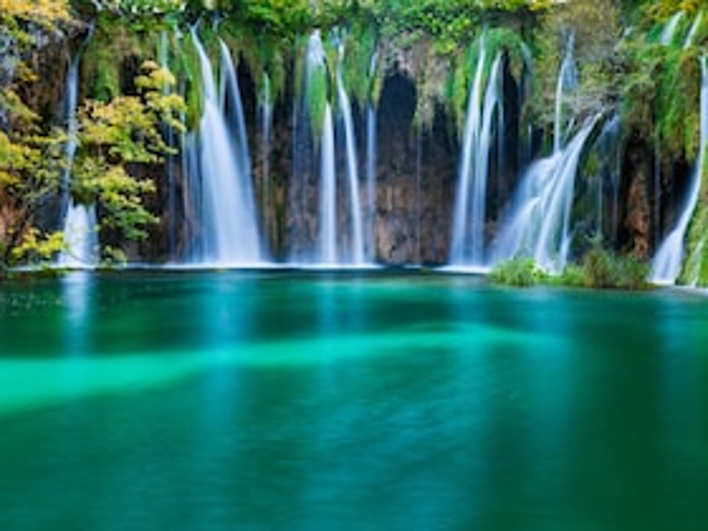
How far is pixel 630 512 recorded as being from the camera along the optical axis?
2.72m

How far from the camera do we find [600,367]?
226 inches

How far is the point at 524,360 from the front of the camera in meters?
6.15

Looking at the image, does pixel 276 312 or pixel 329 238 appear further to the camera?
pixel 329 238

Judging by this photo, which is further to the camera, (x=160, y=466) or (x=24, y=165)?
(x=24, y=165)

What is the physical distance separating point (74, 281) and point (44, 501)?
1249cm

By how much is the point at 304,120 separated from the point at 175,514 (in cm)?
1998

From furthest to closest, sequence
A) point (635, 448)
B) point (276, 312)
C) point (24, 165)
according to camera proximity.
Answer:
point (24, 165), point (276, 312), point (635, 448)

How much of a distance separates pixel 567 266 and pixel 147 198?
11.4 m

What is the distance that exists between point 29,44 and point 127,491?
14113 millimetres

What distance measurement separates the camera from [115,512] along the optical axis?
9.31 ft

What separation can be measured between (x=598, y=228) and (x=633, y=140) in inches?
76.9

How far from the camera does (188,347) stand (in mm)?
7090

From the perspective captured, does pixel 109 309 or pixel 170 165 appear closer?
pixel 109 309

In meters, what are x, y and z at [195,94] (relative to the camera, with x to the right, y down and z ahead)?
(-4.04, -4.42, 19.93)

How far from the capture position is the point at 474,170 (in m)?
20.9

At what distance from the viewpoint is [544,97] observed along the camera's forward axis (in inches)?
747

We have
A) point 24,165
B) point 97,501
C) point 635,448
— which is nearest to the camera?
point 97,501

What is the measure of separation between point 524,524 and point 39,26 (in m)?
17.4

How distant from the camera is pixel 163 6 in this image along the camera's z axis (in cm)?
2162

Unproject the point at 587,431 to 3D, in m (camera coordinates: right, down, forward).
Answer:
(1.24, 0.87, 3.93)

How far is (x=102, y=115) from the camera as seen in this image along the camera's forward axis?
13631 millimetres

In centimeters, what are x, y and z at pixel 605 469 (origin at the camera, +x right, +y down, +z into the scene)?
(111, 89, 327)
